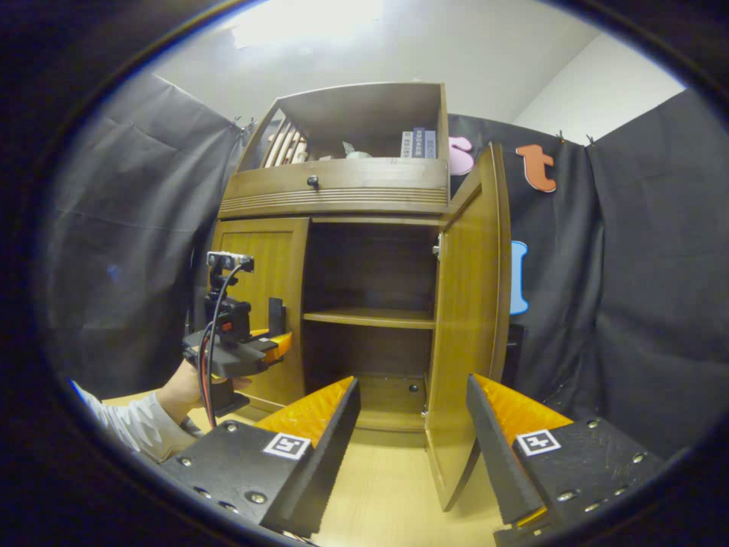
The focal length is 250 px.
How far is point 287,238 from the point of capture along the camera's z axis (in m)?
0.48

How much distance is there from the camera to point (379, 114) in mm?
681

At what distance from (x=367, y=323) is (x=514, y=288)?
57.7cm

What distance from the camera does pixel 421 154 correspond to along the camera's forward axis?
65.5cm

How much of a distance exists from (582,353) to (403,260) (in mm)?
838

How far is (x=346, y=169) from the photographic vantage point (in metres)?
0.48

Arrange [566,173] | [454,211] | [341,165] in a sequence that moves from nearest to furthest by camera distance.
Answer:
[454,211]
[341,165]
[566,173]

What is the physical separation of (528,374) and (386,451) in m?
0.63

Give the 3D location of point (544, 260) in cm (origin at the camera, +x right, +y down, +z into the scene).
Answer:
(64.3, -6.0, 70.6)

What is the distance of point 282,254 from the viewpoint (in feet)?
1.58

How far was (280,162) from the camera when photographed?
75.0cm

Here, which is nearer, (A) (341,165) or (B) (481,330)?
(B) (481,330)

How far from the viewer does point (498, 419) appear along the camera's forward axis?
0.262 feet

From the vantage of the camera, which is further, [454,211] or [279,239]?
[279,239]

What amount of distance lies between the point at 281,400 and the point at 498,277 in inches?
20.73

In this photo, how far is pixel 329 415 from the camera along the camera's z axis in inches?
3.91

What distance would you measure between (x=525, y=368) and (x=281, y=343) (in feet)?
2.75

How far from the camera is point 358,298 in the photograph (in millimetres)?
801

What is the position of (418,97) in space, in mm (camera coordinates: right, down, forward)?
(129, -629, 563)

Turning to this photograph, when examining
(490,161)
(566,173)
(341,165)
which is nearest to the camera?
(490,161)

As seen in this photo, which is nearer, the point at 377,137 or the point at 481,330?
the point at 481,330

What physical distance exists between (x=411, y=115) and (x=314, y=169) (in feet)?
1.55

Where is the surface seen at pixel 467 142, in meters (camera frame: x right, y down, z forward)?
(0.397, -0.631, 0.814)
